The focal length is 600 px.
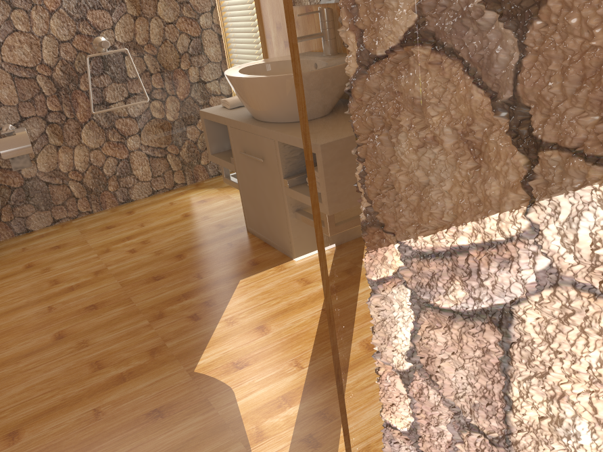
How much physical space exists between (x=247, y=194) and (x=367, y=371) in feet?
7.22

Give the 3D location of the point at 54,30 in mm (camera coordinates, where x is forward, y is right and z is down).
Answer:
(3153, -1303, -1030)

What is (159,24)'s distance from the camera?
3.43 metres

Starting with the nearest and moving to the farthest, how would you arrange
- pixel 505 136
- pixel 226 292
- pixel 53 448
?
pixel 505 136 < pixel 53 448 < pixel 226 292

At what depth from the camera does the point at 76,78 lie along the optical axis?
10.7 feet

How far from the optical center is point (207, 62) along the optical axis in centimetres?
363

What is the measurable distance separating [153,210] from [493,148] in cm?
320

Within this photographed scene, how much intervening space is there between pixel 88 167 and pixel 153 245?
808 mm

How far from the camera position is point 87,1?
3.20 metres

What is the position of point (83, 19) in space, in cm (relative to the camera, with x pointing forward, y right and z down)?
(321, -117, -111)

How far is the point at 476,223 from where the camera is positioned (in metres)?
0.43

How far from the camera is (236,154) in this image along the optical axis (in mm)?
2761

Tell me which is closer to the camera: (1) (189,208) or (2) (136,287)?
(2) (136,287)

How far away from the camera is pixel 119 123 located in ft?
11.3

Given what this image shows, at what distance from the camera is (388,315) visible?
0.57m

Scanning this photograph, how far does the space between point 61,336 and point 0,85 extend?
5.15ft

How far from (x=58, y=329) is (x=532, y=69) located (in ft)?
7.47

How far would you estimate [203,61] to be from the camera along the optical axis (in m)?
3.61

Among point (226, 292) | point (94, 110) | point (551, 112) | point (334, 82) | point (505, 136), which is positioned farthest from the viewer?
point (94, 110)

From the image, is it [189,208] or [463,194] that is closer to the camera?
[463,194]

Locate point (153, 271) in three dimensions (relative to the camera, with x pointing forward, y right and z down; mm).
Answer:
(2673, -665, 203)

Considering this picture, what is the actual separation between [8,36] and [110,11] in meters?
0.54

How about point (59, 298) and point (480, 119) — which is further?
point (59, 298)
